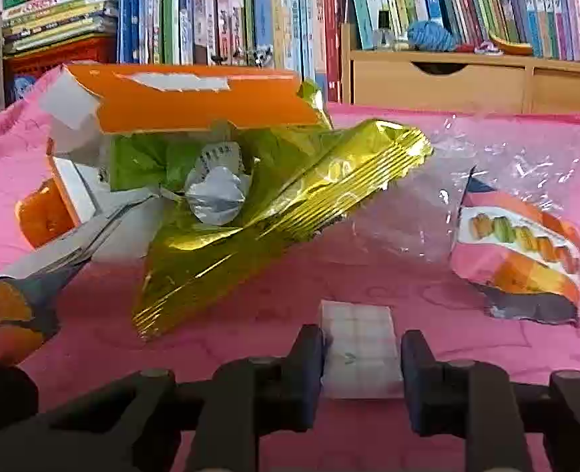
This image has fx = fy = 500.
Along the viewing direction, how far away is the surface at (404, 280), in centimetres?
Its depth is about 23.5 cm.
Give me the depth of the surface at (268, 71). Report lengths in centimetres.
It's about 27.8 cm away.
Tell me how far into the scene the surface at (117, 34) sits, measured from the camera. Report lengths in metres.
It's roughly 0.707 m from the lens.
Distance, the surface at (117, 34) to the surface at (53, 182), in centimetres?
Looks like 52.3 cm.
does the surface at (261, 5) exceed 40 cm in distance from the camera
yes
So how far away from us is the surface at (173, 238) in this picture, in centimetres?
Looks like 20.4 cm.
